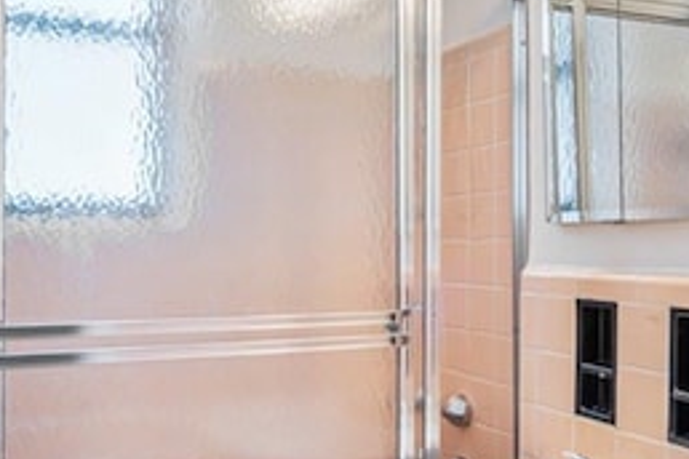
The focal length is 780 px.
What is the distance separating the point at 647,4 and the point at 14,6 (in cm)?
106

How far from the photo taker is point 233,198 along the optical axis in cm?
143

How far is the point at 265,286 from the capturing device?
1466 mm

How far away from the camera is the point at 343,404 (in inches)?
61.0

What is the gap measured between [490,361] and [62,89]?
3.71 ft

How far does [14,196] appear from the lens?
126 cm

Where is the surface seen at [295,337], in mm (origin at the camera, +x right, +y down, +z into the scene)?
(-91, 208, 1492)

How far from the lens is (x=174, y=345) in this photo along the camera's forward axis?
1388 mm

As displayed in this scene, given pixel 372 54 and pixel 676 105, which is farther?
pixel 372 54

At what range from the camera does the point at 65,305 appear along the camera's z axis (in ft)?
4.27

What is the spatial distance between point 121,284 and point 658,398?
93 cm

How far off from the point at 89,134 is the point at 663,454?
110 cm

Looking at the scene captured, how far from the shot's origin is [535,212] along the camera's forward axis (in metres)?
1.65

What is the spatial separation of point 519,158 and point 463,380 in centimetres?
59

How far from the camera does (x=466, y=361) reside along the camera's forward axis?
1951mm

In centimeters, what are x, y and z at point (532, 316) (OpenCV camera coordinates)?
(40, 18, 161)

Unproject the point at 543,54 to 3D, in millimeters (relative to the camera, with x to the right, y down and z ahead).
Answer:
(414, -359, 1613)

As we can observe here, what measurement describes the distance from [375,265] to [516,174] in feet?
1.30

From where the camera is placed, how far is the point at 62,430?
51.3 inches
